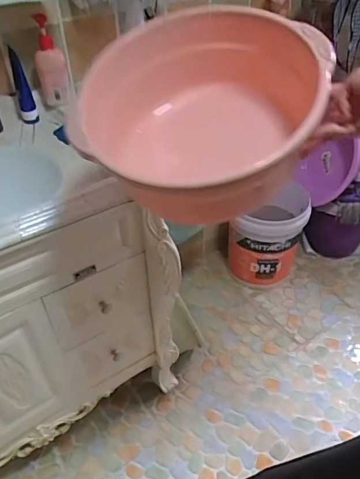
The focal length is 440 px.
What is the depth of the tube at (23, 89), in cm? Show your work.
Endpoints: (12, 48), (31, 125)
Actual size: about 18.5 cm
Apparent size = sqrt((31 - 12)^2 + (125 - 48)^2) = 79 px
Depth = focal length * actual size / apparent size = 440 * 18.5 / 79 = 103.0 cm
